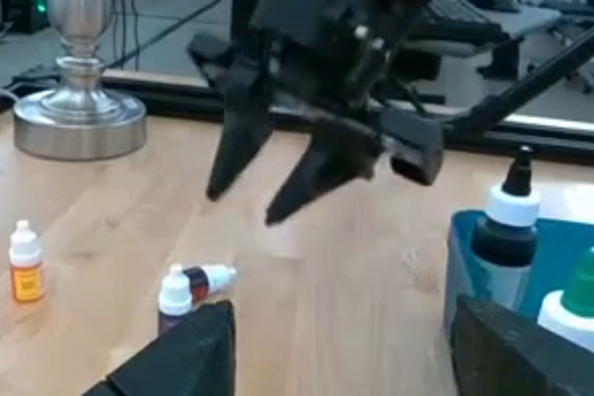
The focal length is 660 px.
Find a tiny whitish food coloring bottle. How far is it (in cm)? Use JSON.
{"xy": [23, 253], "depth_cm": 38.4}
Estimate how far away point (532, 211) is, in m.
0.35
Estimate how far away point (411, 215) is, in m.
0.55
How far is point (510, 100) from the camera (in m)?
0.69
